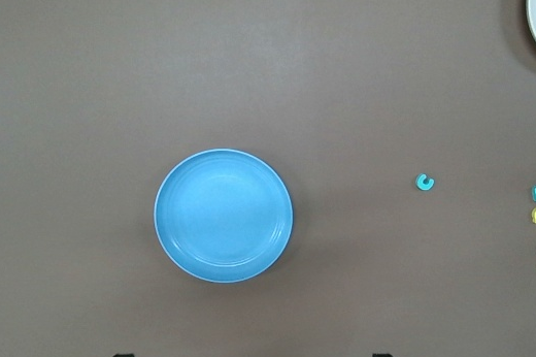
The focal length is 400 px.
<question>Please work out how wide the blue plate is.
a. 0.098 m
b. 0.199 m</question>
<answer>b.</answer>
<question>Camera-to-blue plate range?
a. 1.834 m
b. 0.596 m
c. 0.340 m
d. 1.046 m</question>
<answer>b.</answer>
